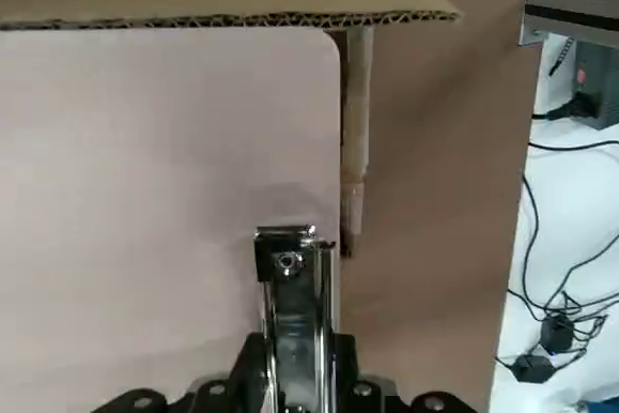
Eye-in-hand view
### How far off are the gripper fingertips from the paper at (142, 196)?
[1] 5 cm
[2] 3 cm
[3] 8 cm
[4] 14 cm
[3] 8 cm

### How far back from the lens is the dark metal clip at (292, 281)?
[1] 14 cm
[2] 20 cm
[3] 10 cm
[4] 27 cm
[1] 14 cm

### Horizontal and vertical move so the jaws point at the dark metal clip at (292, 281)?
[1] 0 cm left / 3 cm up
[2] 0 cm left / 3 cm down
[1] 0 cm left / 3 cm up

